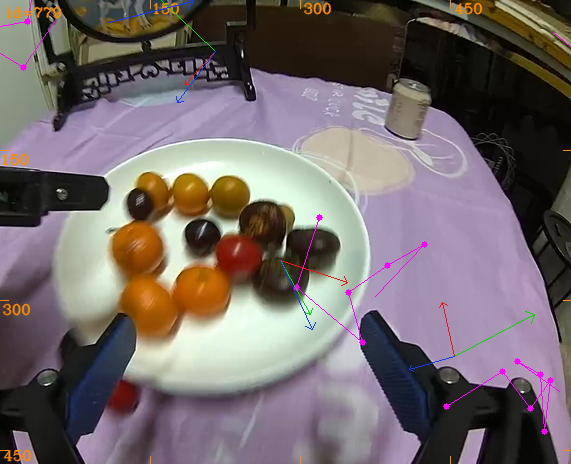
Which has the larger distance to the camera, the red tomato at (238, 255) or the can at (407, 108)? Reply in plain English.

I think the can.

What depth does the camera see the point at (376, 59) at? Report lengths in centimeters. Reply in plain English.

Roughly 96.1 cm.

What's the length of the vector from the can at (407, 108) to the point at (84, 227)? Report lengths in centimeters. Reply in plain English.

Straight line: 45.9 cm.

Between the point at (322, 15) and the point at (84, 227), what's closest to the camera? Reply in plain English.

Should be the point at (84, 227).

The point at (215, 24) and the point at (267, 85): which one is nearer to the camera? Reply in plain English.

The point at (267, 85) is closest.

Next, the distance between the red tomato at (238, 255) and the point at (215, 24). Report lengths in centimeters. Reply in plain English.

Around 118.2 cm.

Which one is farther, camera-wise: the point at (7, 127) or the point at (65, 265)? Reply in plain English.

The point at (7, 127) is further.

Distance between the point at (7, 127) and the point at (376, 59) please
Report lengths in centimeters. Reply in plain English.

About 161.9 cm.

